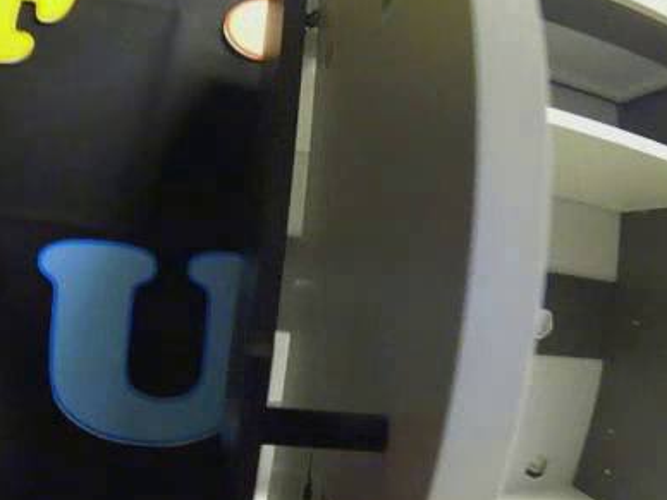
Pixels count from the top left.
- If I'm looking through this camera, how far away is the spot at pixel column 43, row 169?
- 44.3 cm
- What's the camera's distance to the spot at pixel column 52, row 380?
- 42.4 cm
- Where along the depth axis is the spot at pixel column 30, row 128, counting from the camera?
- 44.5 cm
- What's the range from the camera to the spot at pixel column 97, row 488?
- 41.9 cm
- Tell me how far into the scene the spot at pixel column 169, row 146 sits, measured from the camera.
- 46.8 cm
